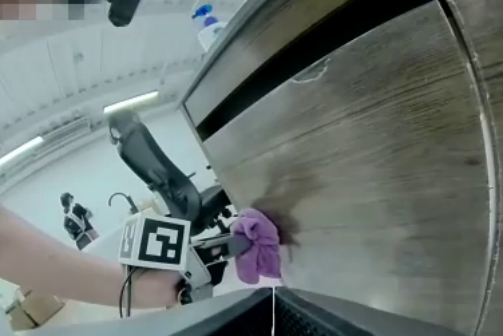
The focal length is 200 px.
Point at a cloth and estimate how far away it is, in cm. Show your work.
Location: (256, 245)
Edge pixels: (251, 207), (261, 278)
Size in the image = sqrt((261 - 251)^2 + (278 - 207)^2) = 72 px
True size: about 12.9 cm
Depth = focal length * true size / size in the image = 200 * 12.9 / 72 = 35.8 cm
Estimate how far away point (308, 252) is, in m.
0.33
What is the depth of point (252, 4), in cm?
16.5
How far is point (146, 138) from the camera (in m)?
0.90
